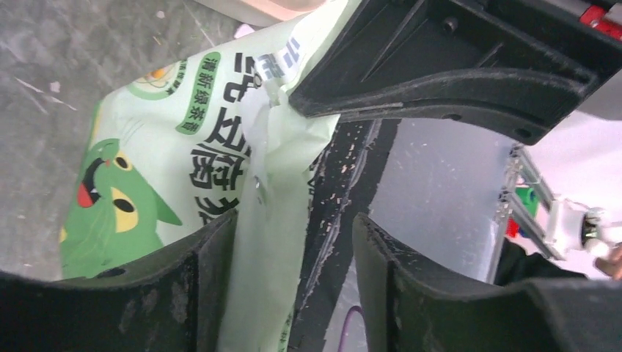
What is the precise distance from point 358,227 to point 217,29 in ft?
0.956

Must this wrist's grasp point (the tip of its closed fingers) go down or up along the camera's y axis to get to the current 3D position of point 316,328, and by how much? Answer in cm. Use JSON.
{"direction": "down", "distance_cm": 17.8}

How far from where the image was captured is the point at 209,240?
4.00 inches

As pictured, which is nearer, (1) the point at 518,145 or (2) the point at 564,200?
(1) the point at 518,145

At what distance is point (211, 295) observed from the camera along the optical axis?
0.104 metres

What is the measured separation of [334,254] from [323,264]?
2.2 cm

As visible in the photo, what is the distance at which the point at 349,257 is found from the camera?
1.450ft

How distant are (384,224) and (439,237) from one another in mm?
160

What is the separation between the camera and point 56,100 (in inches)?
9.95

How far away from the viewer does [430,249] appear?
22.25 inches

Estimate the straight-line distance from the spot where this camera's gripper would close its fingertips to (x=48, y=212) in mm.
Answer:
229

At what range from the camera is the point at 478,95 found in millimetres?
137

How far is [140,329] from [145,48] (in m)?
0.298

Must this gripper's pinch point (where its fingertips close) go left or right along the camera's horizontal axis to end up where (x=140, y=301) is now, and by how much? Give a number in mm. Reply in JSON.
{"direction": "left", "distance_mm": 26}

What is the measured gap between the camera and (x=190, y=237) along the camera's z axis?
0.104m

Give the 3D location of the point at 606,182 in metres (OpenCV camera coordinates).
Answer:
(1.503, 0.022, 1.590)

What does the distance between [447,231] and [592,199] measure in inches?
68.83

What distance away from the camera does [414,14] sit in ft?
0.465

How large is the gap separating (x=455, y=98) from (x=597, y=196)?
2.185m

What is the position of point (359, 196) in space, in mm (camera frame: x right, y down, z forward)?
(69, 26, 451)

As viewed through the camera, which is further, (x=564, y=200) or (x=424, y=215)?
(x=564, y=200)

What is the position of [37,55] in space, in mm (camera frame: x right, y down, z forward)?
(-214, -96, 245)

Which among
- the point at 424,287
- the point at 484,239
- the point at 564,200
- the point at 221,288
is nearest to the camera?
the point at 424,287

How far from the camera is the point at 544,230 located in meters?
0.858

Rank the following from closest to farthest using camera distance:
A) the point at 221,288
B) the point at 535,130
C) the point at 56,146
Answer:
the point at 221,288 → the point at 535,130 → the point at 56,146

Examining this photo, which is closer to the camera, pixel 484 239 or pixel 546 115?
pixel 546 115

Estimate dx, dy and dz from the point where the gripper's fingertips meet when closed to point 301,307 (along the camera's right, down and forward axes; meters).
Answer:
(-0.005, 0.145, 0.246)
